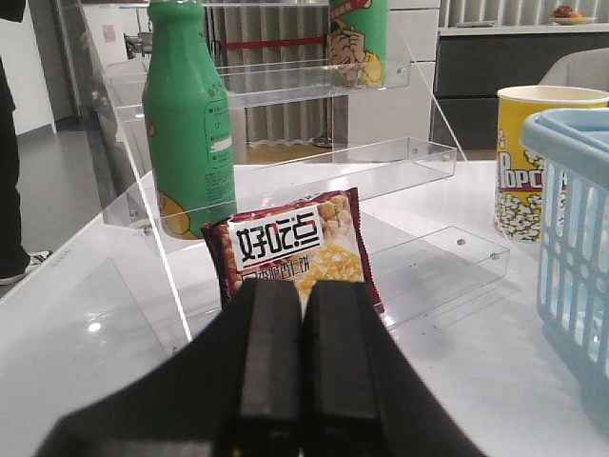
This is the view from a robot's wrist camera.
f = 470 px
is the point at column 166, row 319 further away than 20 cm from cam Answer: yes
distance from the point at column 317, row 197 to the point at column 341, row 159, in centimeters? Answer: about 11.8 cm
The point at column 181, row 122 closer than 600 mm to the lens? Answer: yes
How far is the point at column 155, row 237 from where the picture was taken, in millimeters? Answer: about 348 mm
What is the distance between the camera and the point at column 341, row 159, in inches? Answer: about 20.0 in
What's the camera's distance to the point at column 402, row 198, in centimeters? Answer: about 75.2 cm
